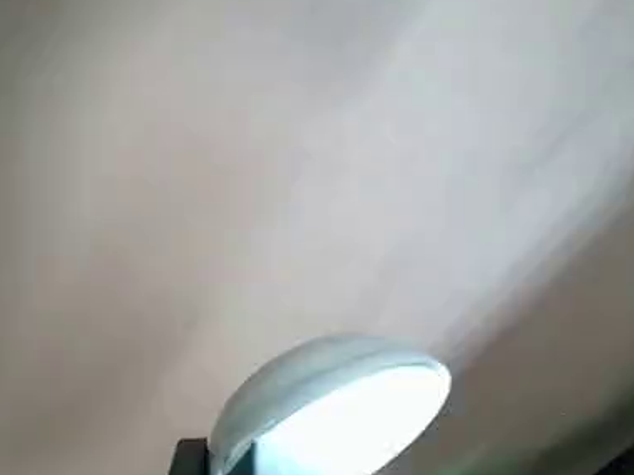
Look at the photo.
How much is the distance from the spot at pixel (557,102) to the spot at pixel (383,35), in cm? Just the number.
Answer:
16.5
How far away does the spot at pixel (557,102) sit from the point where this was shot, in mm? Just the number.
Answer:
461
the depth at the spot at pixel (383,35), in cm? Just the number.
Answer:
35.6
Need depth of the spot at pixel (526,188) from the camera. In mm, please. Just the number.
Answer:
517
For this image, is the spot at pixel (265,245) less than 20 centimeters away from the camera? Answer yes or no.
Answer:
No.
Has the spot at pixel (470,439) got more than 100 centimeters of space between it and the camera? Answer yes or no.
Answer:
No.
